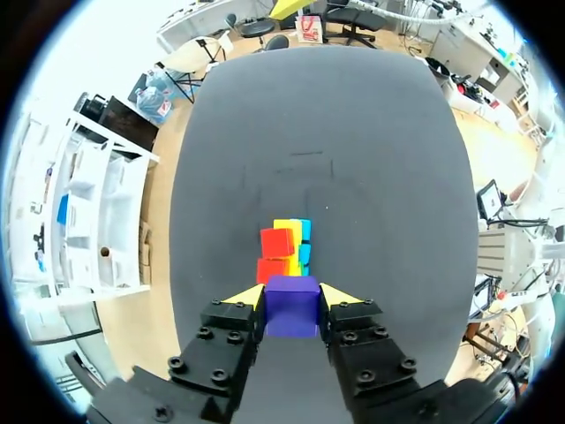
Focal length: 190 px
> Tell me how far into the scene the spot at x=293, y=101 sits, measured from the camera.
Around 34.3 centimeters.
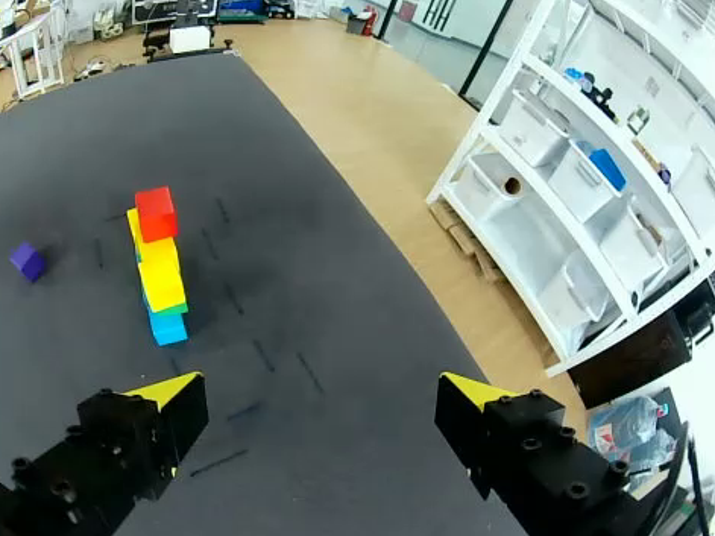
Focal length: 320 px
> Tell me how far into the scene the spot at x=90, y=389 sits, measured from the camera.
Around 20.5 centimeters.
